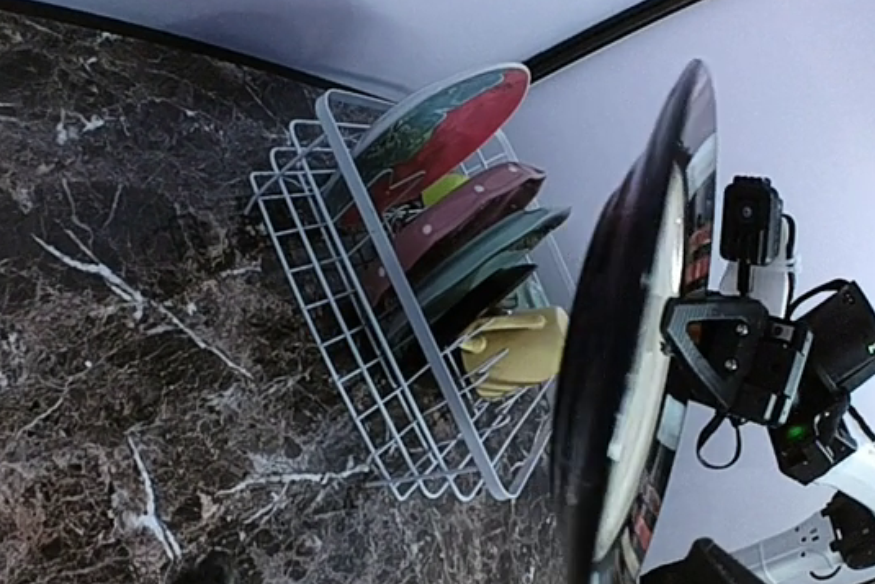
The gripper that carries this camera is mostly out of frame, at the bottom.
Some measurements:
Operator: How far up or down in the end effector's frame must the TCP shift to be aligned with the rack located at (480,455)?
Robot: 154 mm down
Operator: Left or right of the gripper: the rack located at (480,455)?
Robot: right
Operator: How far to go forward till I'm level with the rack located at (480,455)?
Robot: 212 mm
